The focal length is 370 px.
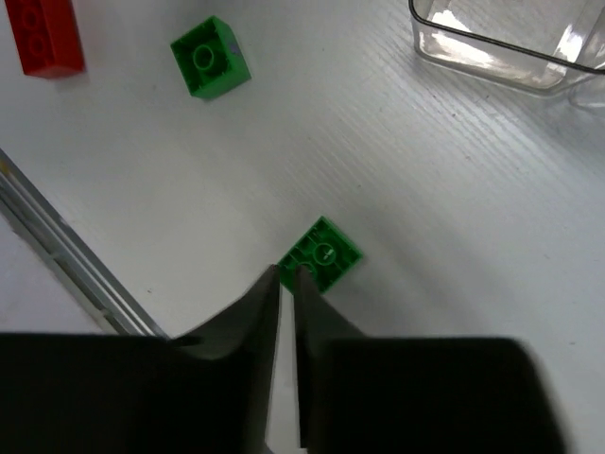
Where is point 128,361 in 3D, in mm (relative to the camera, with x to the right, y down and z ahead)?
(-18, 14, 39)

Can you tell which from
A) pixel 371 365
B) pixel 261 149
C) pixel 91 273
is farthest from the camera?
pixel 91 273

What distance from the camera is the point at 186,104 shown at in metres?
0.237

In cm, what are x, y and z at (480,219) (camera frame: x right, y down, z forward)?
(9.6, -0.7, 19.9)

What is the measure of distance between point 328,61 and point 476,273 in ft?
0.474

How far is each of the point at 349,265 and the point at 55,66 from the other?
0.741ft

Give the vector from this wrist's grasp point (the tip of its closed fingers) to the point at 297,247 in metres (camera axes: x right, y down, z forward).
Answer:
(0.003, -0.008, 0.063)

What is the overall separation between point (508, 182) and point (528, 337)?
8.7 centimetres

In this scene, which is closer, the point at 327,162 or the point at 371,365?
the point at 371,365

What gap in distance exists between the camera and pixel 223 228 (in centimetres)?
24.8

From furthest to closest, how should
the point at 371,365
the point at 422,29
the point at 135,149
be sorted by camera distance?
the point at 135,149
the point at 422,29
the point at 371,365

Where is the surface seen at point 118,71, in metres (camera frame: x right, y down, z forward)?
(-0.124, -0.109, 0.248)

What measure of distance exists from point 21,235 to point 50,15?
0.173 meters

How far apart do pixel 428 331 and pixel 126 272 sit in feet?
0.727

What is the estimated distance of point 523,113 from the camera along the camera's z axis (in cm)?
18.3

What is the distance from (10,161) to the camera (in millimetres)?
295

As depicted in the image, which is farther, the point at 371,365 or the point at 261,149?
the point at 261,149

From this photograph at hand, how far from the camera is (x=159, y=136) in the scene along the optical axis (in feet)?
0.815

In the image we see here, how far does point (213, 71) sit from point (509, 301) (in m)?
0.209

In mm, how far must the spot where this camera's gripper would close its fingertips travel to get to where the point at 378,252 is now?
87

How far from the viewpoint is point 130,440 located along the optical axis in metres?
0.040

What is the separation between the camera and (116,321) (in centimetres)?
29.9

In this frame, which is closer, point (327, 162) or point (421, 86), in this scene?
point (421, 86)

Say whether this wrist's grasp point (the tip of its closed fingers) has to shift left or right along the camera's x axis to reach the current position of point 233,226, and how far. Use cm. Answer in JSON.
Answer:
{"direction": "left", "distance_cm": 3.9}

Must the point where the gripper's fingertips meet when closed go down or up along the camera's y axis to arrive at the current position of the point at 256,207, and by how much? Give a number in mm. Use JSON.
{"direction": "up", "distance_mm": 33}

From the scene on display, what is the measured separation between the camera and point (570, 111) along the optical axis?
177 millimetres

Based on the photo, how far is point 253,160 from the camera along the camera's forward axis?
0.231 metres
